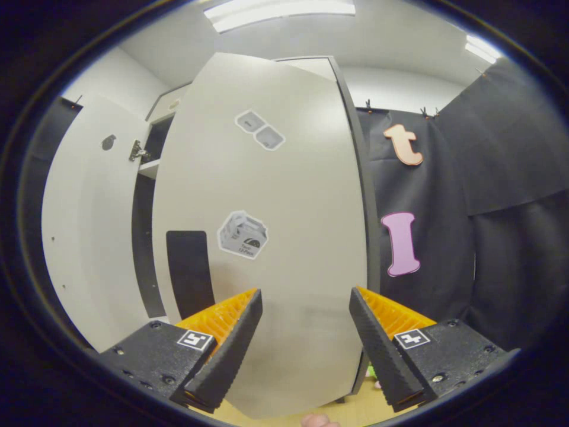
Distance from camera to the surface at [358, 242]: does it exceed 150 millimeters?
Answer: yep
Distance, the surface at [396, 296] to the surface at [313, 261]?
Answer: about 715 millimeters
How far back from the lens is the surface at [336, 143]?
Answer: about 262 millimeters
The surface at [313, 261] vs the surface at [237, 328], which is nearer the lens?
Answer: the surface at [237, 328]
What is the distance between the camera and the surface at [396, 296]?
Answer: about 655 millimeters
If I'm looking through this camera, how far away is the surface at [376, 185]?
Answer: about 755 millimeters
